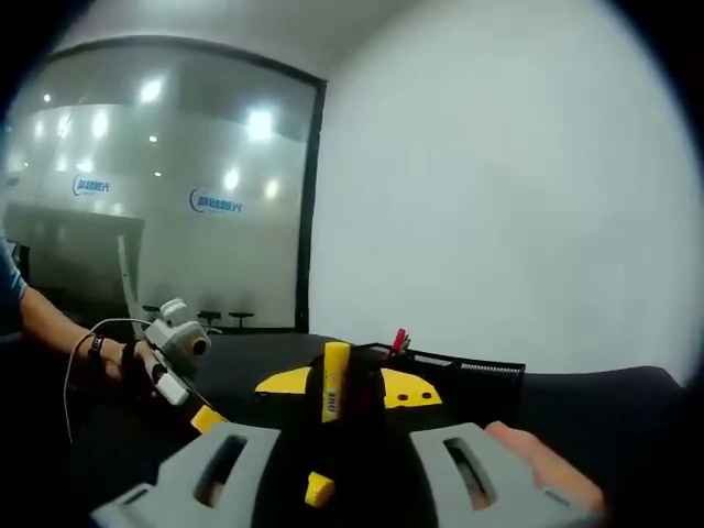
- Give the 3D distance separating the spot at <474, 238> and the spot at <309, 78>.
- About 1515 millimeters.
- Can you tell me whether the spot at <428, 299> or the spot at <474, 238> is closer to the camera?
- The spot at <474, 238>.
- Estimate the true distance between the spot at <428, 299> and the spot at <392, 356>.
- About 354 millimeters.
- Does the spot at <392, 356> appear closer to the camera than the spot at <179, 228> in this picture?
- Yes.
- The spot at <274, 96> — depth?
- About 1051 millimeters.
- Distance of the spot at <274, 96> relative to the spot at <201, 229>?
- About 881 millimeters.
